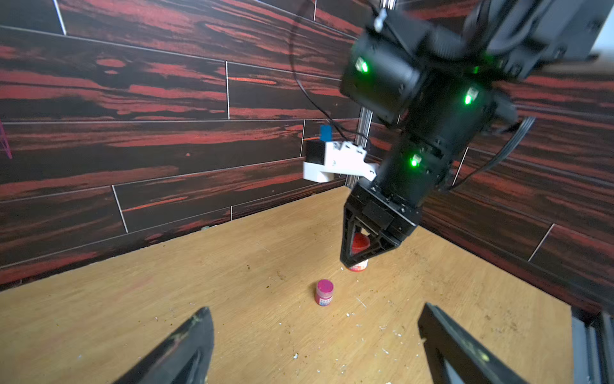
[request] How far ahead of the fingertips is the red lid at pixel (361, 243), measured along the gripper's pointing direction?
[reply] I'd say 13.2 cm.
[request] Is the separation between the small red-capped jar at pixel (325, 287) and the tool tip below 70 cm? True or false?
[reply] True
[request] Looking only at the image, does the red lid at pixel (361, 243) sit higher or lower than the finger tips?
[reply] The red lid at pixel (361, 243) is higher in the image.
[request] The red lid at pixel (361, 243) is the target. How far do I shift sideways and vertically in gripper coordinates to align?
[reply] Move 5.3 cm to the right and 6.8 cm down.
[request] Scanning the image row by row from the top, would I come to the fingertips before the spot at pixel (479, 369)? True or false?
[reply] True.
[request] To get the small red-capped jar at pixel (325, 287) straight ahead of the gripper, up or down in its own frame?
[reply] The gripper should go down.
